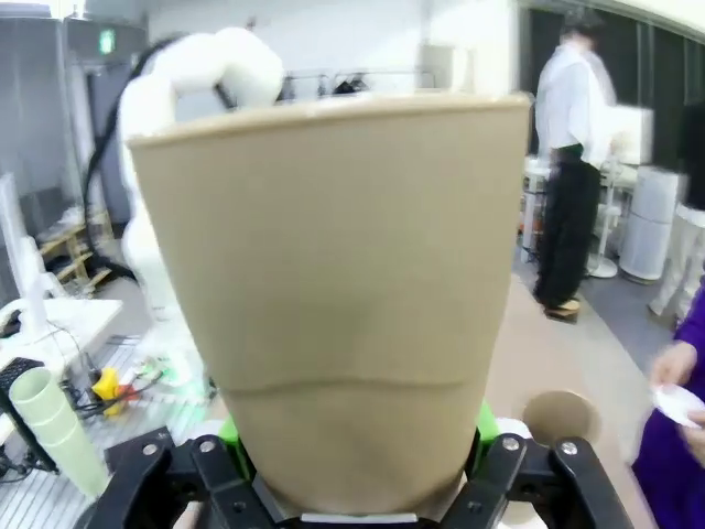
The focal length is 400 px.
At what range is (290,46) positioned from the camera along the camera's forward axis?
141.68 inches

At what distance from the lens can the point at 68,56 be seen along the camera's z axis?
2361 millimetres

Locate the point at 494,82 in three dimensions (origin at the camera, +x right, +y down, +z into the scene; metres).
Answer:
(1.490, -2.112, 3.878)

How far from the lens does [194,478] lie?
89 millimetres

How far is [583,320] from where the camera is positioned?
7.971 feet

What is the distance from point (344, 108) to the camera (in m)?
0.06

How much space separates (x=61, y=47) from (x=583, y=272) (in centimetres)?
414.2

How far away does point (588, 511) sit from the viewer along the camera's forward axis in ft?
0.22

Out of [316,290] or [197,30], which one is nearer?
[316,290]

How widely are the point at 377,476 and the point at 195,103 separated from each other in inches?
169.64

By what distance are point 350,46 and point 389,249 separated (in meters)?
4.26

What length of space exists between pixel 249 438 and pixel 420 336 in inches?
2.03

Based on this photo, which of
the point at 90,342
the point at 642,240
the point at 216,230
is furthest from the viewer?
the point at 642,240

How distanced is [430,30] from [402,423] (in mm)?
4444

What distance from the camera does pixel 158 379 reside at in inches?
30.37

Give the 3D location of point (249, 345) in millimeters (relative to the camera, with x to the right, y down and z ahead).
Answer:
(-21, 14, 74)

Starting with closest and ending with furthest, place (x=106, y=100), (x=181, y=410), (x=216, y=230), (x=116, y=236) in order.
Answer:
1. (x=216, y=230)
2. (x=181, y=410)
3. (x=106, y=100)
4. (x=116, y=236)

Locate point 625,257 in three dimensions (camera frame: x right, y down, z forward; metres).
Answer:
(2.173, -0.139, 2.757)

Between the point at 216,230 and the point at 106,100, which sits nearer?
the point at 216,230

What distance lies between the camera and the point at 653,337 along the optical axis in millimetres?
2117

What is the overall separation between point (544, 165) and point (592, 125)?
1012 millimetres

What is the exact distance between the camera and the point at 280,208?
60mm

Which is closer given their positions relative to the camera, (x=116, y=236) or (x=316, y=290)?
(x=316, y=290)
